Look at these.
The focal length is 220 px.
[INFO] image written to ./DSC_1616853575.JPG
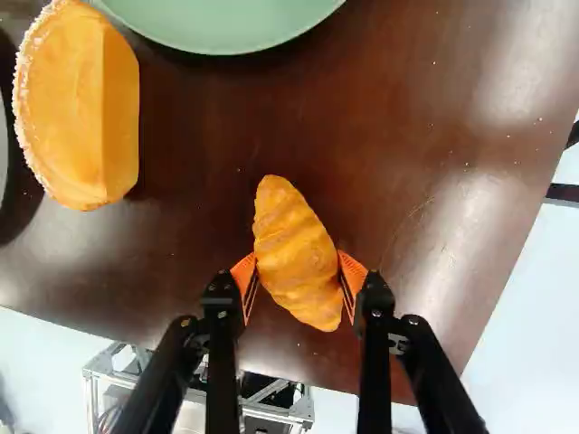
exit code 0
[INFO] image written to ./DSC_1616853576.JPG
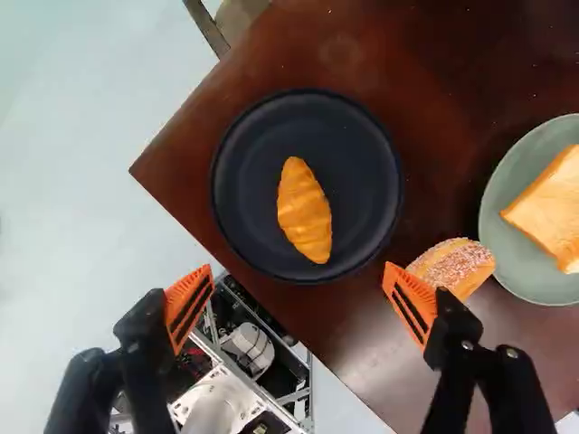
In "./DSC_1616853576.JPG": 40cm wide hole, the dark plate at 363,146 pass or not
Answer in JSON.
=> {"value": true}
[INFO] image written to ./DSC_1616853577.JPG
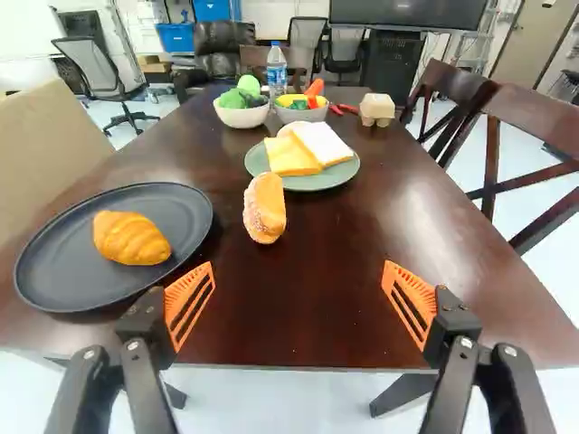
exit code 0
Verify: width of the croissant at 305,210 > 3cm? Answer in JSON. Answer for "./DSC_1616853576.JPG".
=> {"value": true}
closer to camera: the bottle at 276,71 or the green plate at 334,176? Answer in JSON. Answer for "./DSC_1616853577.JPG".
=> {"value": "green plate"}
